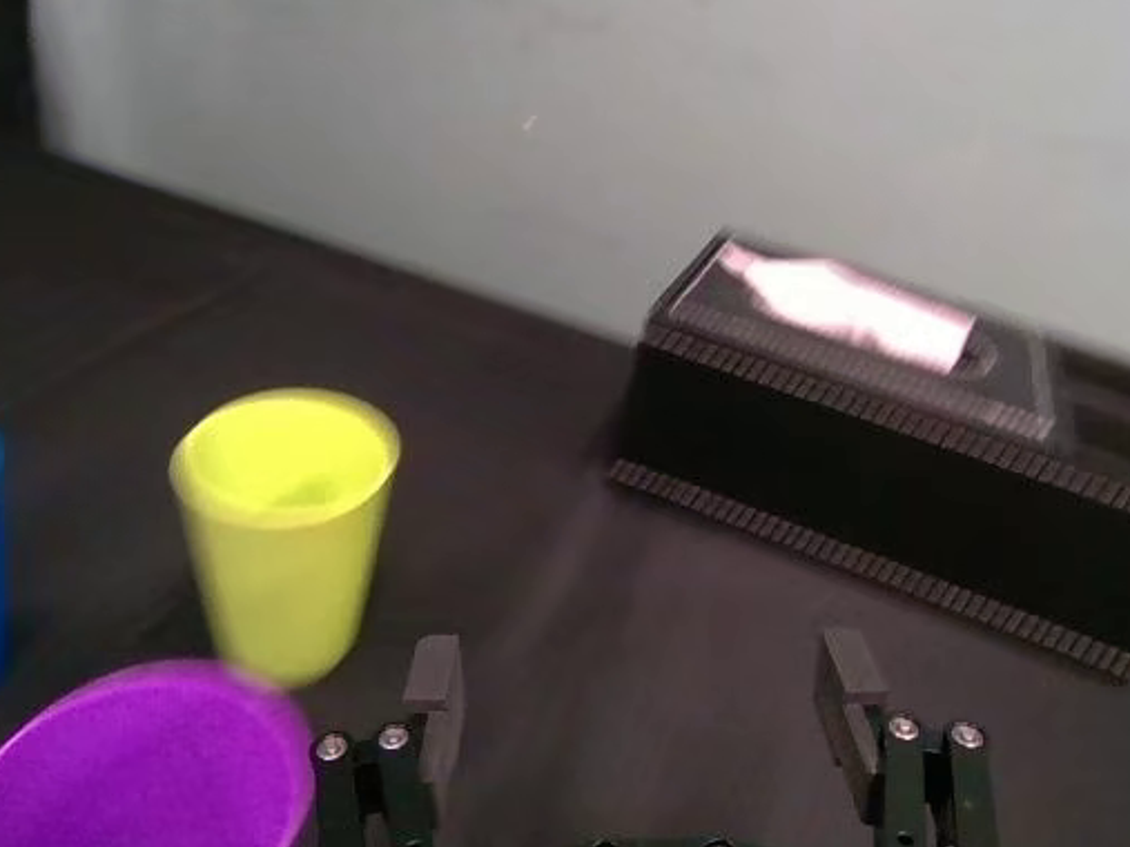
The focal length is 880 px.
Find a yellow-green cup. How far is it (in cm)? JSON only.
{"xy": [284, 520], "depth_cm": 24.6}
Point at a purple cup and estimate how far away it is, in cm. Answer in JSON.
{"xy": [117, 787], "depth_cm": 20.1}
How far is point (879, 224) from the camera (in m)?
0.729
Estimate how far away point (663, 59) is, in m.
0.736
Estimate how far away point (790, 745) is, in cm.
31.4
